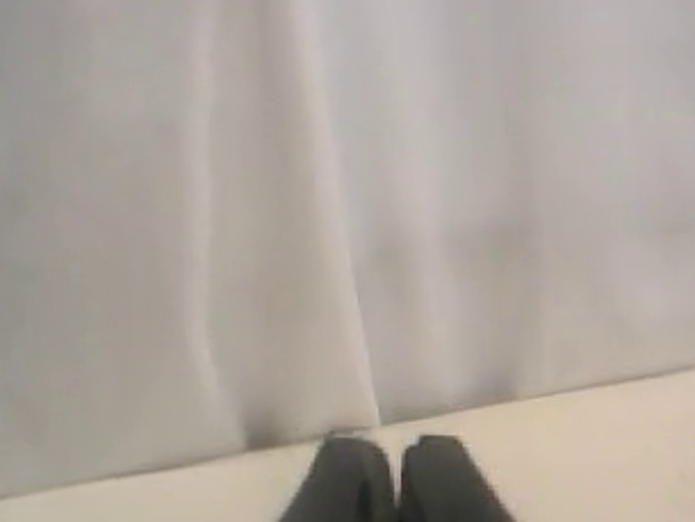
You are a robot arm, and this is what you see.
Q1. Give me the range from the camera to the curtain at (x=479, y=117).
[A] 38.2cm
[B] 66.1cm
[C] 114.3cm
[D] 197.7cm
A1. [B]

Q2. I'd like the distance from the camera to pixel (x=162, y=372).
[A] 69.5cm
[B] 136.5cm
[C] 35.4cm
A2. [A]

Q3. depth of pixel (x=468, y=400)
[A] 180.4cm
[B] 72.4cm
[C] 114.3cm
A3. [B]

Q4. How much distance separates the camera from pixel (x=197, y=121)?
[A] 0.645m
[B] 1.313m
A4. [A]

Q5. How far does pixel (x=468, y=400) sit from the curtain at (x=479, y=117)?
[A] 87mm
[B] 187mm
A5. [B]

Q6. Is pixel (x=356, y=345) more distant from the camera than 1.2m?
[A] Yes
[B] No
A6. [B]

